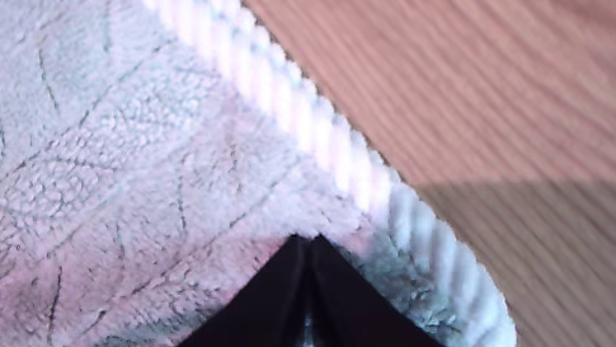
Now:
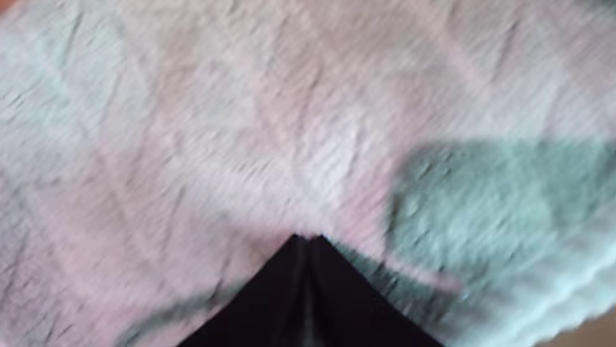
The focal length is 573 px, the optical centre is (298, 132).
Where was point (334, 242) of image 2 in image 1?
moved
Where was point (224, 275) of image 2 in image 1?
out of view
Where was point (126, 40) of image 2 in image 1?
out of view
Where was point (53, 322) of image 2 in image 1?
out of view
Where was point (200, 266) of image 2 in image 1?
out of view
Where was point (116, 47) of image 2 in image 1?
out of view
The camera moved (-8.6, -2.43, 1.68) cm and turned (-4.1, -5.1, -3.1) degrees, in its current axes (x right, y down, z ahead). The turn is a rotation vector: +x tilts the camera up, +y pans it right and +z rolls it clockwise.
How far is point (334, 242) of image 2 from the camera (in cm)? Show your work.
Match in image 1: it moved, so can't triangulate
Depth: about 12.9 cm
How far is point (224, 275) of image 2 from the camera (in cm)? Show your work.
Match in image 1: out of view, so can't triangulate
Depth: about 13.5 cm
